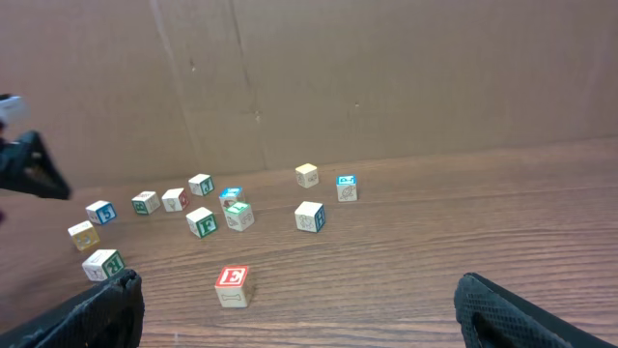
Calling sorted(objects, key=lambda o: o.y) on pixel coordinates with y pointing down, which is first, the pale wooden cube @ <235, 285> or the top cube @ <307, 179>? The top cube.
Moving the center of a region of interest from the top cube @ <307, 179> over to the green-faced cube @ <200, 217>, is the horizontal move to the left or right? Left.
